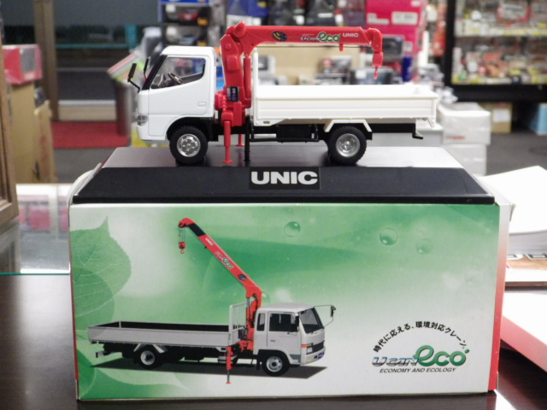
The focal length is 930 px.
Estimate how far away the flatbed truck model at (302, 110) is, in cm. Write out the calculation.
Opposite edges: (138, 93), (438, 95)
True size ≈ 15.6 cm
Size in pixels = √((438 − 138)² + (95 − 93)²) = 300 px
Distance from the camera = focal length × true size / size in pixels = 930 × 15.6 / 300 = 48.4 cm
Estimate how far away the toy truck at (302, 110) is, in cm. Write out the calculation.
Opposite edges: (136, 93), (436, 94)
True size ≈ 15.6 cm
Size in pixels = √((436 − 136)² + (94 − 93)²) = 300 px
Distance from the camera = focal length × true size / size in pixels = 930 × 15.6 / 300 = 48.4 cm
